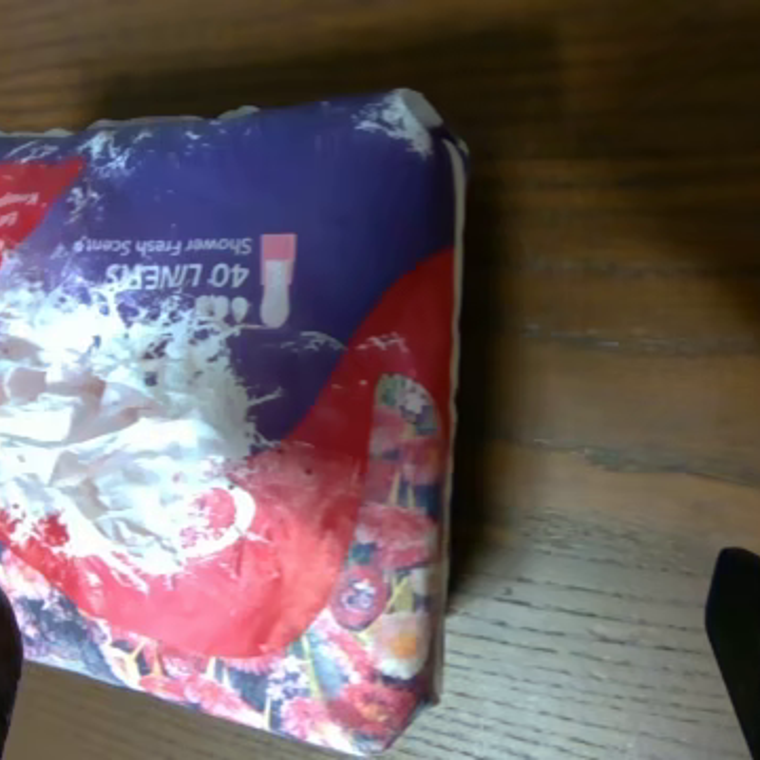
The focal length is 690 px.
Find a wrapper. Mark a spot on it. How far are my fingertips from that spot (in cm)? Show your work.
Where the fingertips would meet: pixel (340, 628), depth ≈ 9.5 cm
Wrapper: pixel (186, 273), depth ≈ 12.4 cm
Ahead = object depth - fingertip depth = 12.4 - 9.5 = 2.9 cm
Right of the fingertips ≈ -2.8 cm
Down from the fingertips ≈ -5.4 cm
Distance = √(ahead² + right² + down²) = √(2.9² + (-2.8)² + (-5.4)²) = 6.7 cm
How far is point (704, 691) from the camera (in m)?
0.147
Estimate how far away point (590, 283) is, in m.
0.150
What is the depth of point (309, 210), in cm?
11.8
